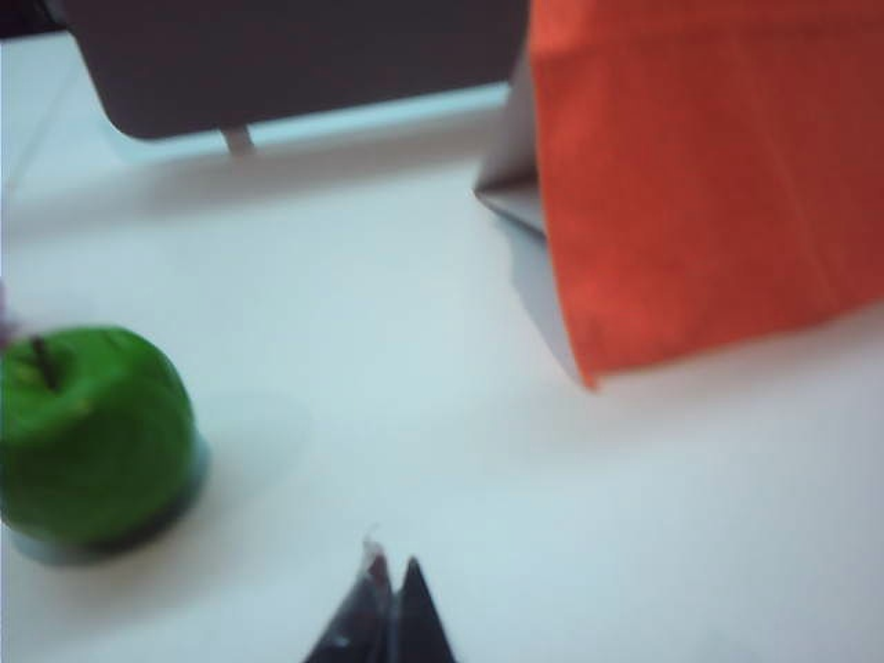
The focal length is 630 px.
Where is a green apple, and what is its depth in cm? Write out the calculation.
Pixel: (90, 435)
Opposite edges: (98, 326), (98, 542)
Size in the image = 542 - 326 = 216 px
Actual size: about 8.3 cm
Depth = focal length * actual size / size in the image = 630 * 8.3 / 216 = 24.2 cm
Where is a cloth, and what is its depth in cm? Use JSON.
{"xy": [705, 181], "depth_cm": 29.3}
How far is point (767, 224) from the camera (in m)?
0.312
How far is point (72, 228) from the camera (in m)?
0.488
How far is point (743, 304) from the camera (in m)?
0.320
